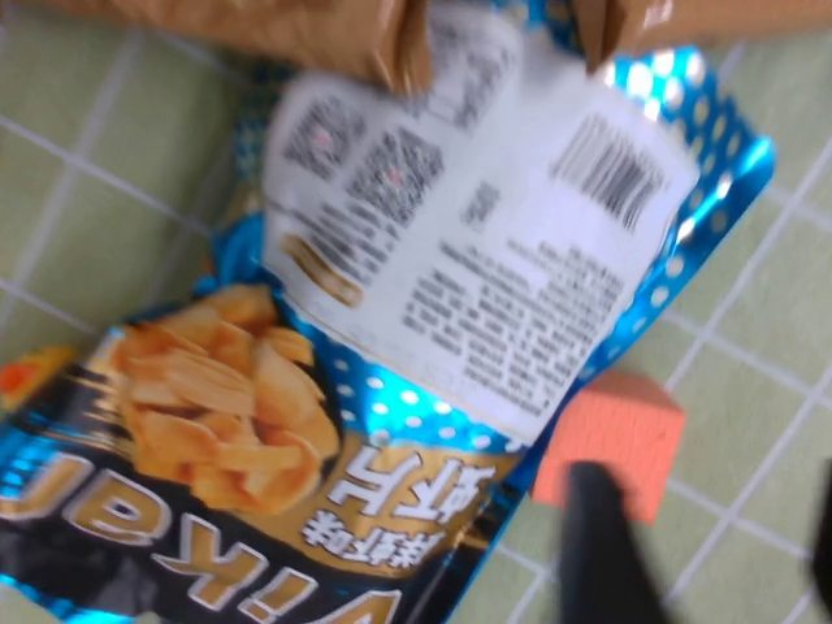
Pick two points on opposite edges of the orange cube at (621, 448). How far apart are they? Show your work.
Physical size ≈ 3.3 cm
Edges: (555, 428), (671, 464)
Apparent size = √((671 - 555)² + (464 - 428)²) = 121 px
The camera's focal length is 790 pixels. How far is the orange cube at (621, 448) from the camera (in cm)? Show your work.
Depth = focal length · physical size / apparent size = 790 · 3.3 / 121 = 21.5 cm
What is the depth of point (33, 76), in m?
0.227
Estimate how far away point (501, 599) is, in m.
0.266
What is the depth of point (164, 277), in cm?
24.1
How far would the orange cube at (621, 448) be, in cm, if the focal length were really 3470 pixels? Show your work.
Depth = focal length · physical size / apparent size = 3470 · 3.3 / 121 = 94.6 cm
